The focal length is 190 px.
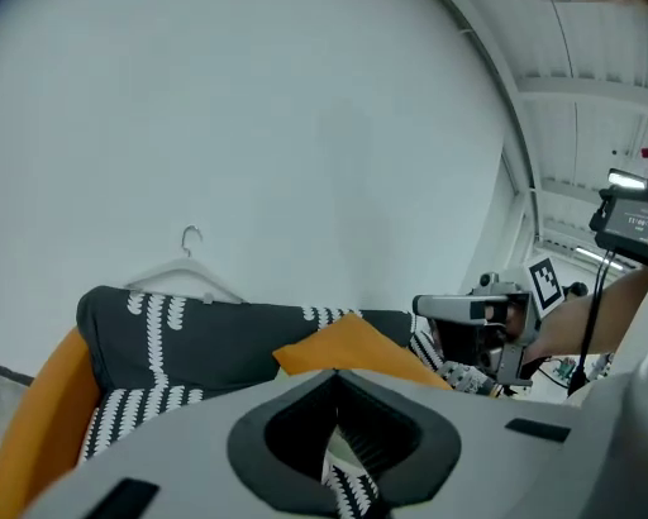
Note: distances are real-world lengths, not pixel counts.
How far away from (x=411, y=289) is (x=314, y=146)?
92.0 cm

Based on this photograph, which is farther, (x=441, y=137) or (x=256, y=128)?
(x=441, y=137)

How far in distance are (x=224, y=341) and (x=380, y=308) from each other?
2.488 feet

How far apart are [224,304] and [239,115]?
1.891 ft

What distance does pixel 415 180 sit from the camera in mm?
847

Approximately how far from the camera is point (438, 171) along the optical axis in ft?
2.98

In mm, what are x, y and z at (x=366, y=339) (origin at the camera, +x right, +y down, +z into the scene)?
(143, 271, 599)

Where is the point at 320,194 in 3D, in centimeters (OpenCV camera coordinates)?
(-1.2, -22.9, 65.7)

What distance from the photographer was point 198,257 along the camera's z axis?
52.4 cm

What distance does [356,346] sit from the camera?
56.7 centimetres

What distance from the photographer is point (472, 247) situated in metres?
1.37

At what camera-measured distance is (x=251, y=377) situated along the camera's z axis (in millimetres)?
583

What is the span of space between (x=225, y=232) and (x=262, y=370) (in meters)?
0.49

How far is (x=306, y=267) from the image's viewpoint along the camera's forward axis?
27.88 inches

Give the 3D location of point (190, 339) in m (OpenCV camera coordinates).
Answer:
(-0.410, 0.237, 0.487)

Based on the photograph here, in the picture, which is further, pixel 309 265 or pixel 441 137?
pixel 441 137

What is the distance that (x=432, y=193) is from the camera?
92.8cm

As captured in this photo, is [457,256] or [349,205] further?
[457,256]

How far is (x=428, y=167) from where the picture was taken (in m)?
0.86

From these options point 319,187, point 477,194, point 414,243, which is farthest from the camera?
point 477,194

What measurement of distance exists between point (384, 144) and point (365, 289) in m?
0.64

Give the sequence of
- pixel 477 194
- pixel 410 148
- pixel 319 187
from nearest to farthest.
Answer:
1. pixel 319 187
2. pixel 410 148
3. pixel 477 194

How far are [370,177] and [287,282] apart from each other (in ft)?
1.71
